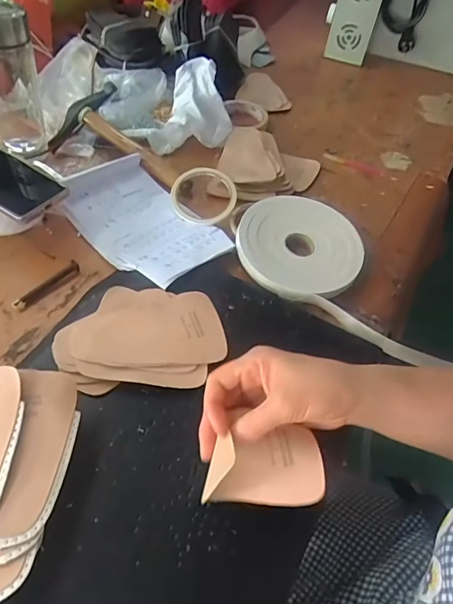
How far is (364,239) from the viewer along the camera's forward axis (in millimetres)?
592

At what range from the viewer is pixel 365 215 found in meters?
0.637

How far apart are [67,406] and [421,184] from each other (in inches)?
24.22

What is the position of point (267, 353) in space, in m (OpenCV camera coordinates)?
(0.034, 0.043, 0.364)

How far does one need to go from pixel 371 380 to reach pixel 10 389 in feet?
0.972

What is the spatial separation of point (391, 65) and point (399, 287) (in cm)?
65.8

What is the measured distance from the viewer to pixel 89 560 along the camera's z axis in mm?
336

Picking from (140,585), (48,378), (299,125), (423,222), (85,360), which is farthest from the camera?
(299,125)

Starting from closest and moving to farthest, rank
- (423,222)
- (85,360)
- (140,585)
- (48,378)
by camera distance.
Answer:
(140,585) → (48,378) → (85,360) → (423,222)

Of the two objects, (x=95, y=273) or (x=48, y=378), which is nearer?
(x=48, y=378)

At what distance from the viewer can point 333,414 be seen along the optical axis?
1.129ft

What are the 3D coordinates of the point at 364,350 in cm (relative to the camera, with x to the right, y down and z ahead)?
(15.1, 5.4, 47.8)

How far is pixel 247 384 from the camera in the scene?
1.191 feet

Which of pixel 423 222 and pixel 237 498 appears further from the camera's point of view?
pixel 423 222

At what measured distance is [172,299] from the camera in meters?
0.476

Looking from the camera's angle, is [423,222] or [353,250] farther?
[423,222]

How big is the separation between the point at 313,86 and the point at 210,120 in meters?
0.315

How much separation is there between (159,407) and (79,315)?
13.9 centimetres

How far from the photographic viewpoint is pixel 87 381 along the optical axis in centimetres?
41.5

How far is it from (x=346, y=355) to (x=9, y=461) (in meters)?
0.337

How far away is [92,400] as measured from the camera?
41.2 cm

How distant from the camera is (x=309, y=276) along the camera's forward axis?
533 millimetres

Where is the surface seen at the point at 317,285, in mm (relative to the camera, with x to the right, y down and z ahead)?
(109, -20, 524)
